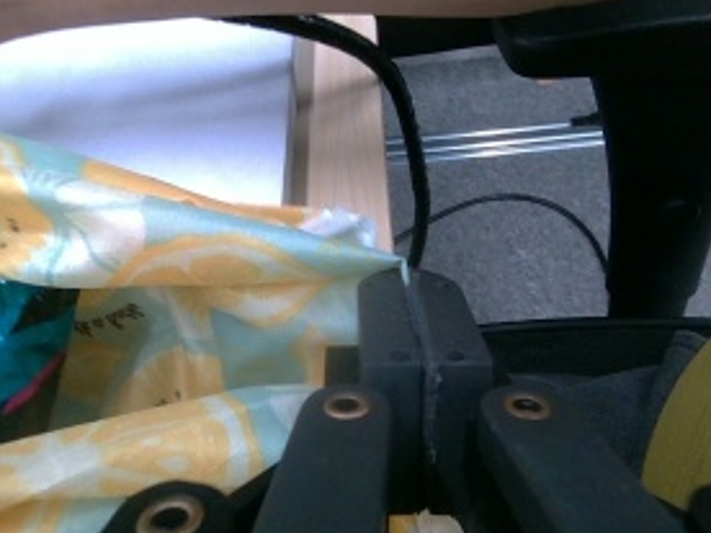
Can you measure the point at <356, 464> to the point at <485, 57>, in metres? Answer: 1.546 metres
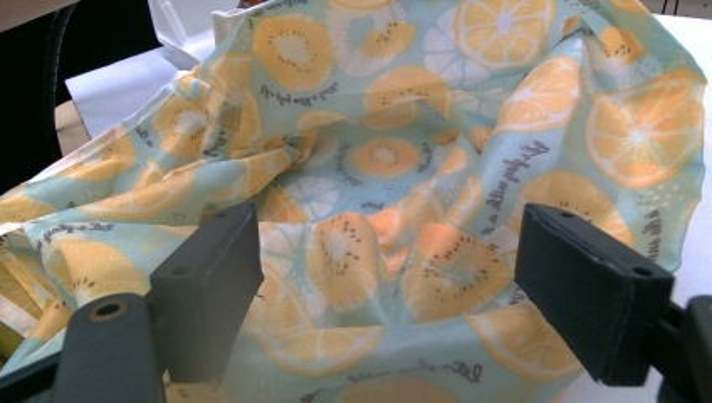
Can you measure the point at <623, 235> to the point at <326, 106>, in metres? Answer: 0.171 metres
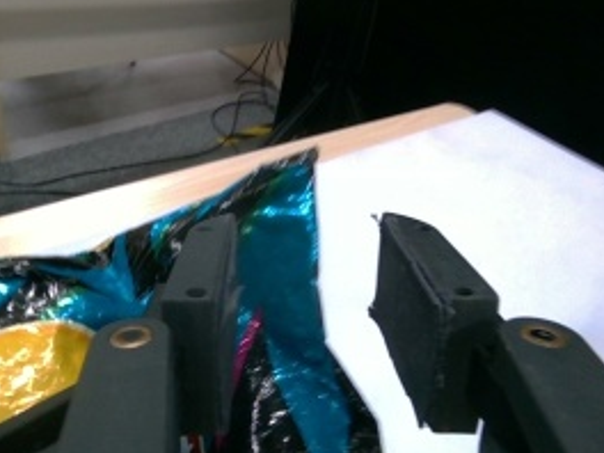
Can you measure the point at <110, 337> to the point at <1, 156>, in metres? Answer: 1.534 metres
